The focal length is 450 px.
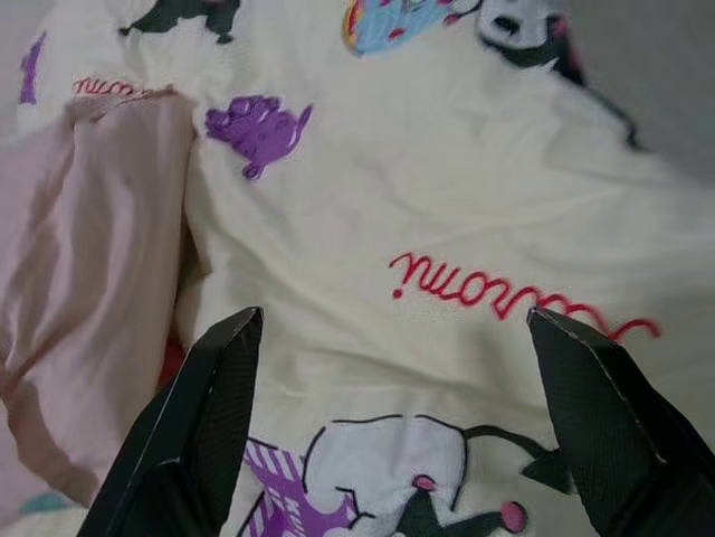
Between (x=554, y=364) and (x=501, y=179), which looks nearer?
(x=554, y=364)

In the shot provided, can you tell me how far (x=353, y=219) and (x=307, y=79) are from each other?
0.183 metres

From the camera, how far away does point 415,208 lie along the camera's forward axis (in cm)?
31.5

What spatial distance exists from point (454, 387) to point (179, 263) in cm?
23.0

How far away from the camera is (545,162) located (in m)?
0.270

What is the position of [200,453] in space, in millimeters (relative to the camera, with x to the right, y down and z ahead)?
(-24, 29, 70)

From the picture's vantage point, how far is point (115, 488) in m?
0.062

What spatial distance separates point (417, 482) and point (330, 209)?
22.0 cm

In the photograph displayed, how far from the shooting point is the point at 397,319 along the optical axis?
288 mm

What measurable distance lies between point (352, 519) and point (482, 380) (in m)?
0.094

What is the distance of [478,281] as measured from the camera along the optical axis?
26.4 centimetres

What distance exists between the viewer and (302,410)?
25.3cm

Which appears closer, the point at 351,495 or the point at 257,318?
the point at 257,318

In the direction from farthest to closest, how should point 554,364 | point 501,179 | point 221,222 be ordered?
point 221,222
point 501,179
point 554,364

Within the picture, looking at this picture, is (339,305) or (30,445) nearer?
(30,445)

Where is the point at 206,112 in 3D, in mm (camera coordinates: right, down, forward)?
(-161, -161, 482)

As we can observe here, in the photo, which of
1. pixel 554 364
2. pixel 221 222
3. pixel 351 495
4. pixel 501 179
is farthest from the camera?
pixel 221 222

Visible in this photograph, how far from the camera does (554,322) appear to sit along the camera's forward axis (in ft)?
0.337

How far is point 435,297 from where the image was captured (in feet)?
0.910

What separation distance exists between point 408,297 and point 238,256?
0.497 feet

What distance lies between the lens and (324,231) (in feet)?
1.159

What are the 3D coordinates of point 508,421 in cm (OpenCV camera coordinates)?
(7.2, 7.5, 21.3)

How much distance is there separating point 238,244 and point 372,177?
0.124 m
